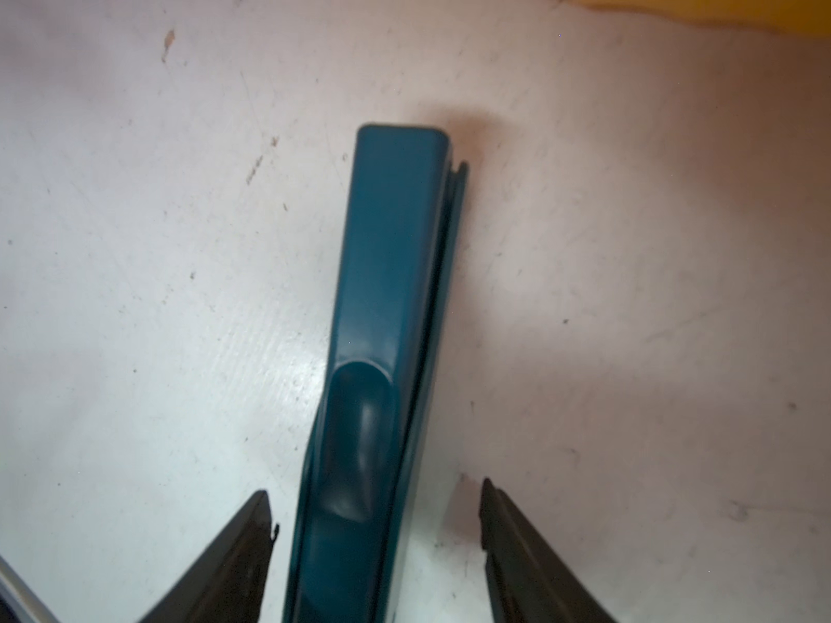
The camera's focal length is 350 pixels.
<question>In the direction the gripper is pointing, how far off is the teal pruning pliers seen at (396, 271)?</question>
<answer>around 14 mm</answer>
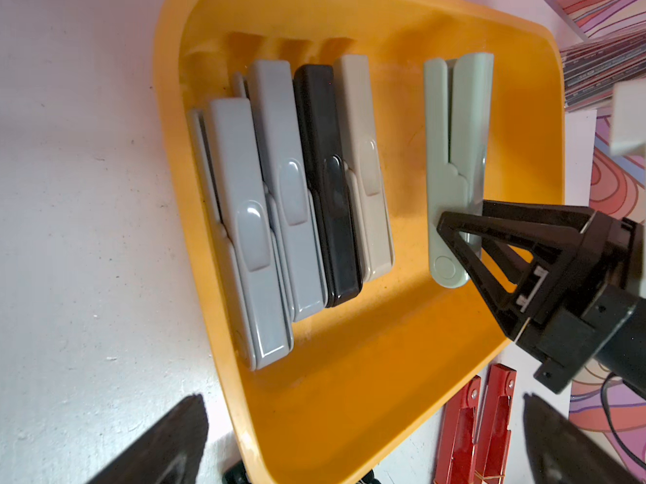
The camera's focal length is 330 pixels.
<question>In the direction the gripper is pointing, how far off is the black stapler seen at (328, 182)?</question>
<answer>around 124 mm</answer>
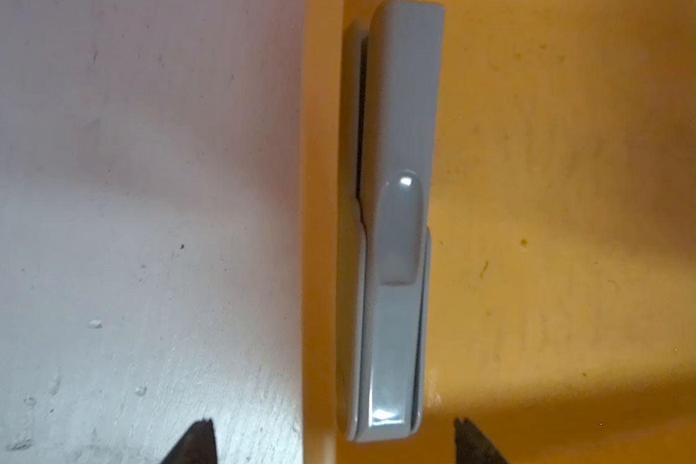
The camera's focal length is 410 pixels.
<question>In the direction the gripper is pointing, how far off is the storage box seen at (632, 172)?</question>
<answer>around 119 mm</answer>
